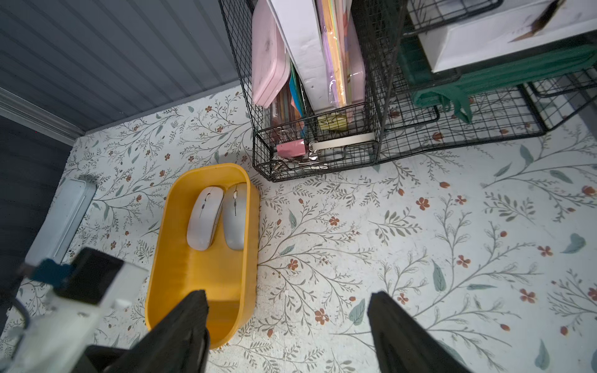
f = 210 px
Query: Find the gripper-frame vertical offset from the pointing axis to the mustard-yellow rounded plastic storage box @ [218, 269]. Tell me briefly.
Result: It's 0.205 metres down in the gripper's frame.
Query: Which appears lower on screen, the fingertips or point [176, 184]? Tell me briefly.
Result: The fingertips are lower in the photo.
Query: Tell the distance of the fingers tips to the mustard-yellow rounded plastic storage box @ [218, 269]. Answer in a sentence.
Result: Measured from the fingertips, the mustard-yellow rounded plastic storage box @ [218, 269] is 0.315 metres away.
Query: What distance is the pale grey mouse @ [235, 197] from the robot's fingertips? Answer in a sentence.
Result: Measured at the fingertips, my distance to the pale grey mouse @ [235, 197] is 0.295 metres.
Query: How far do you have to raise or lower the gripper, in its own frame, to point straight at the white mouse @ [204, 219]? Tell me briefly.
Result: You'd move 0.136 metres down.
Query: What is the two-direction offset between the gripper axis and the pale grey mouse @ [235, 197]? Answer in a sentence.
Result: It's 0.099 metres to the left and 0.101 metres down in the gripper's frame.
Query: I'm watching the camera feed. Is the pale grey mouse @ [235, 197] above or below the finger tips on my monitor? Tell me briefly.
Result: In the photo, the pale grey mouse @ [235, 197] is above the finger tips.
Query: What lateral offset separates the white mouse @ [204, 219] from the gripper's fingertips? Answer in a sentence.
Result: In the left-right direction, the white mouse @ [204, 219] is displaced from the claw by 0.156 metres to the left.
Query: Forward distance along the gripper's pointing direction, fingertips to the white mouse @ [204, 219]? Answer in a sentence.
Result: Only counting the approach direction, the white mouse @ [204, 219] is forward of the fingertip plane by 0.245 metres.
